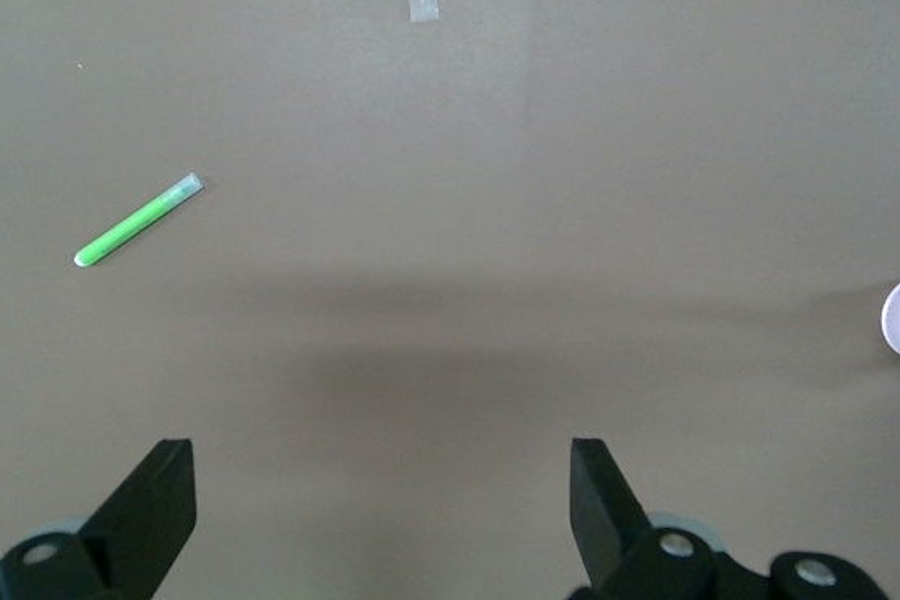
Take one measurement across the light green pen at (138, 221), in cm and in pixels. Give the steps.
Actual size: about 13.4 cm
Opposite edges: (76, 264), (198, 180)
Apparent size = sqrt((198 - 76)^2 + (264 - 180)^2) = 148 px
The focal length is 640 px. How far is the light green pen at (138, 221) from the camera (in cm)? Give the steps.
Depth = focal length * actual size / apparent size = 640 * 13.4 / 148 = 57.9 cm
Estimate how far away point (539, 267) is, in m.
0.568
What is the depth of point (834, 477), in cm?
59.4
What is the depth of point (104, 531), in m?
0.114
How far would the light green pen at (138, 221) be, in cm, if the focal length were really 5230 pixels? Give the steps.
Depth = focal length * actual size / apparent size = 5230 * 13.4 / 148 = 473.5 cm
